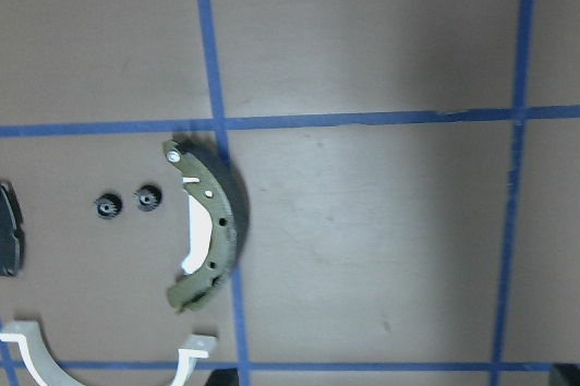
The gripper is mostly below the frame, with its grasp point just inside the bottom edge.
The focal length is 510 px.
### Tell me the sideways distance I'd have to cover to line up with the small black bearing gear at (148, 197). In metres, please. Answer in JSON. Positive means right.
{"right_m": -0.203}

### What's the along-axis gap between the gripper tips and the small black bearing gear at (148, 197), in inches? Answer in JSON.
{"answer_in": 12.2}

